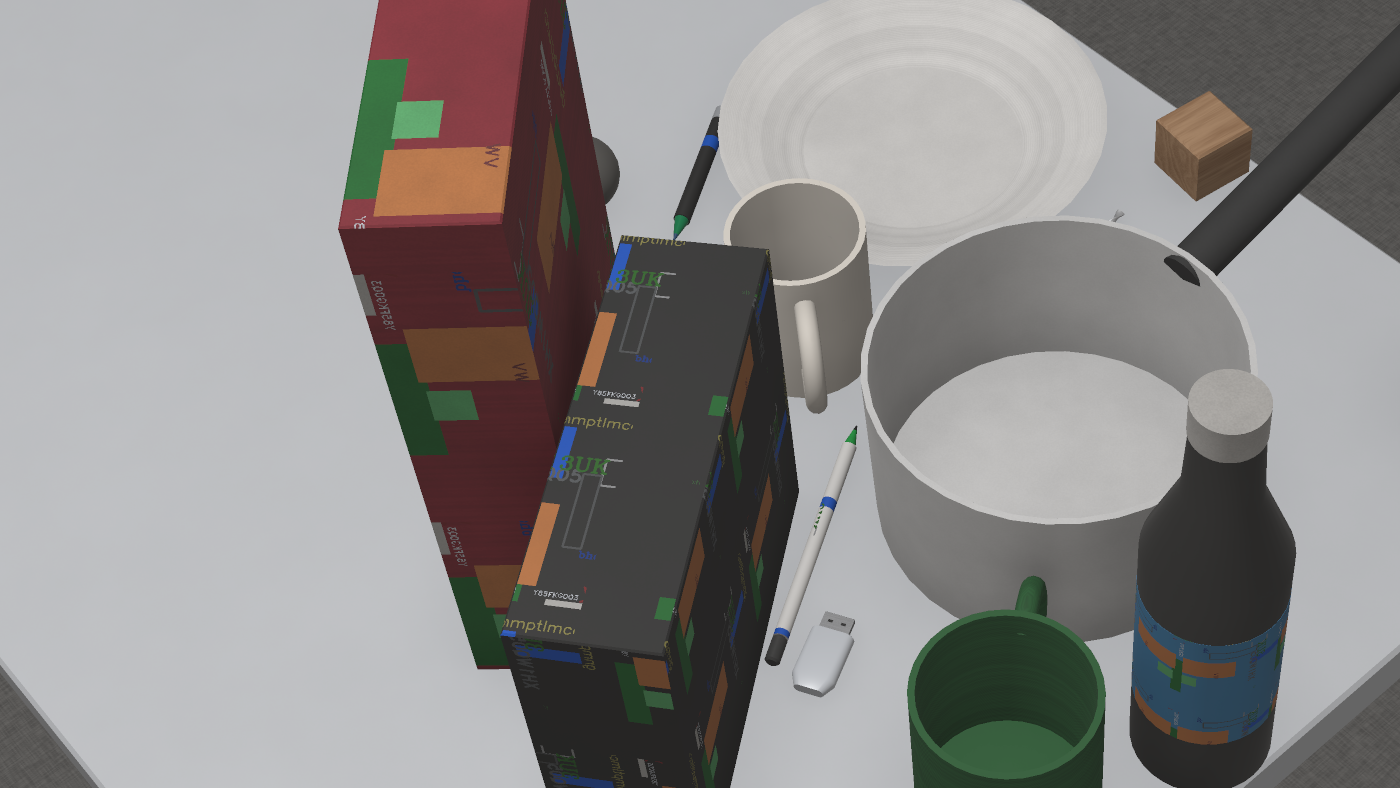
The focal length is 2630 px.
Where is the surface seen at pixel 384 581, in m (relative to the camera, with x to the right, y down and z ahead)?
(-0.146, 0.087, 1.219)

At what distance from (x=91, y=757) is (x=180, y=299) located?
10.48 inches

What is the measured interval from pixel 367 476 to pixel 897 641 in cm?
27.1

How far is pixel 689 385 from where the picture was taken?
1049mm

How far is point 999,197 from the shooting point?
1319mm

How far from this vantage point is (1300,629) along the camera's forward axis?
45.40 inches

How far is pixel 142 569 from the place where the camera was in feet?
4.059

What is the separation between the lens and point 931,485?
1.104 m

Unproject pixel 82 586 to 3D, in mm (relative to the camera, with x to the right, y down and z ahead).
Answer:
(-289, 90, 1235)

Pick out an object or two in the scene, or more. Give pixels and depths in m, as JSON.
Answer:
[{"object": "block", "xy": [1202, 145], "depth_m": 1.288}]

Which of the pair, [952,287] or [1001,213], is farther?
[1001,213]

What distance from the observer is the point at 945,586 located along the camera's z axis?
116.0 cm

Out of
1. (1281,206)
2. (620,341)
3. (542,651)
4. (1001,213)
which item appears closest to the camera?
(542,651)

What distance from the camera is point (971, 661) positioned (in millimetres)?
1094

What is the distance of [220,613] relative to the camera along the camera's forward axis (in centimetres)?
121.7

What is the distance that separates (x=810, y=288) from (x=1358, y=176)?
111.2cm

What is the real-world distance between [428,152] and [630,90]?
44.2 cm

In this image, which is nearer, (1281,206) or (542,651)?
(542,651)
